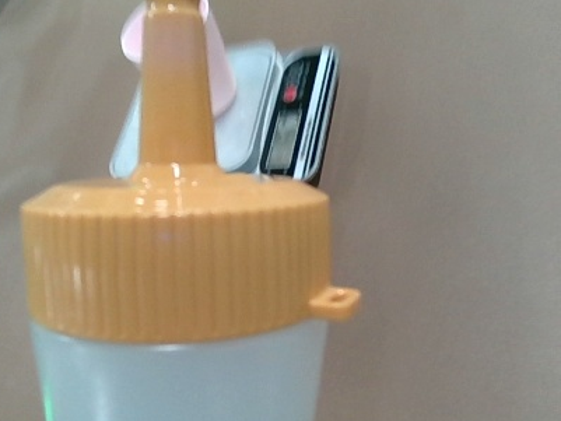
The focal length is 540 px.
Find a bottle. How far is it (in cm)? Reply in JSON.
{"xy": [183, 300], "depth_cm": 9.0}
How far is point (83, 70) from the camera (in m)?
0.656
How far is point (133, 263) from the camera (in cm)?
8.8
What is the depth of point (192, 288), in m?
0.091
